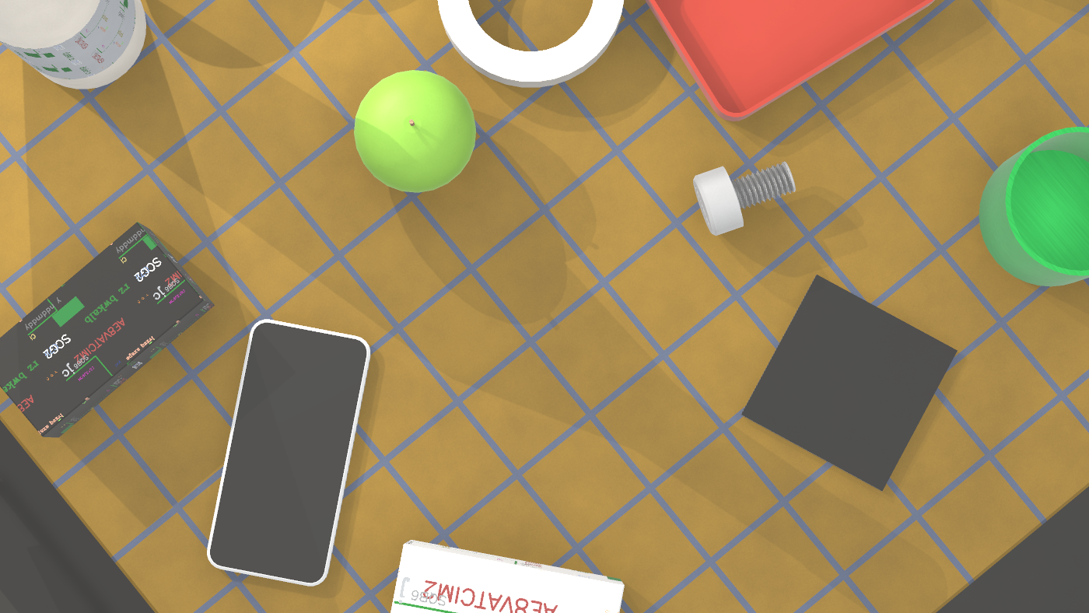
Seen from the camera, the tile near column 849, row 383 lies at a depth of 1.52 m.
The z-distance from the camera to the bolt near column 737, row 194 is 1.50 m.
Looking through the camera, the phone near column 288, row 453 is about 1.51 m away.
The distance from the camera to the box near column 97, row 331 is 1.47 m.
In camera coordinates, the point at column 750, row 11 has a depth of 1.53 m.
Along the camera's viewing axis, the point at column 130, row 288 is 1.48 m out.
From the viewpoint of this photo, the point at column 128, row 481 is 1.52 m away.
